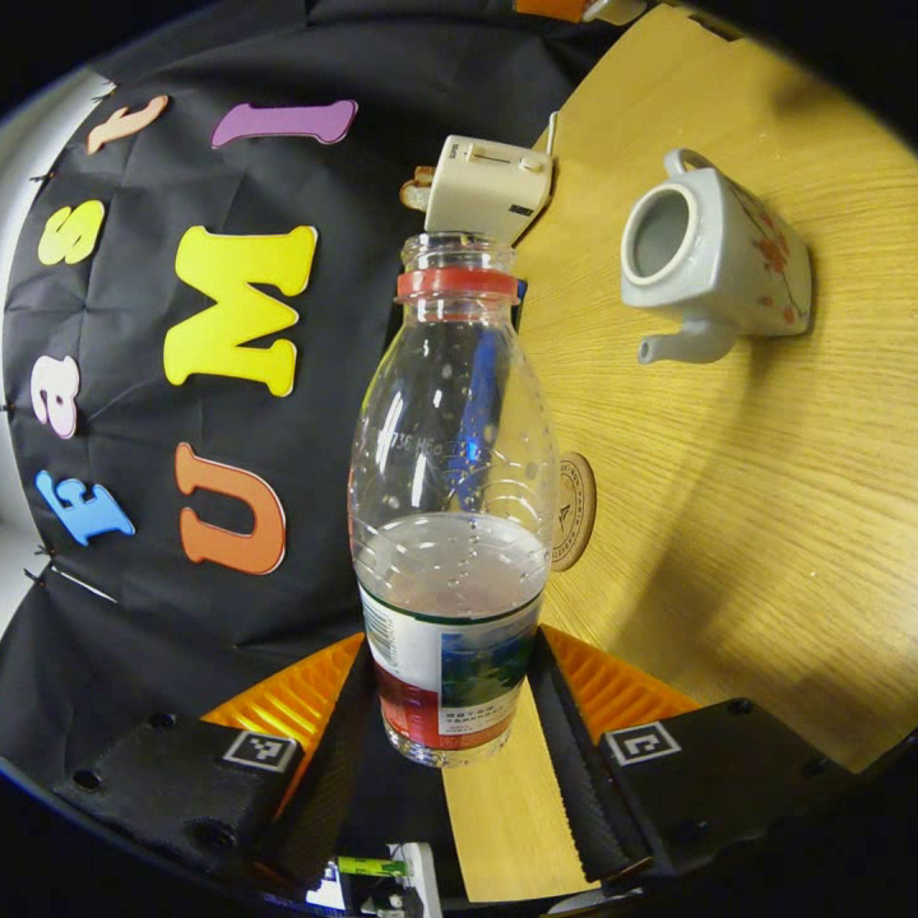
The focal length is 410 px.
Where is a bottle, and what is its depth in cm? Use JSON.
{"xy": [454, 463], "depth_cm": 9.3}
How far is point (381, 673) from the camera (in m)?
0.118
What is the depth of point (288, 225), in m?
0.562
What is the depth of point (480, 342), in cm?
9.5
